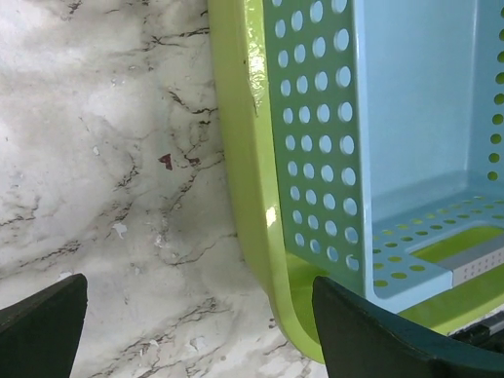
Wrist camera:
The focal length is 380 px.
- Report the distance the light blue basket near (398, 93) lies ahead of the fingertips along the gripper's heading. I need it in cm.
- 16.9 cm
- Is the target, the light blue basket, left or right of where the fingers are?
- right
